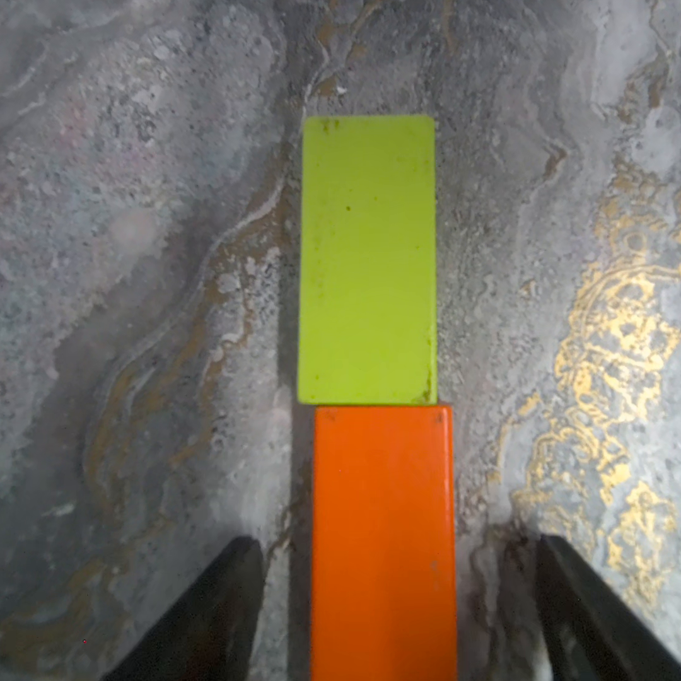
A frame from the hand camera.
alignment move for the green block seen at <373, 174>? Go 6 mm to the left and 74 mm up.
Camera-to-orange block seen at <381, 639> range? Roughly 80 mm from the viewpoint.
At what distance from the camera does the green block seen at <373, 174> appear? Depth: 90 mm.
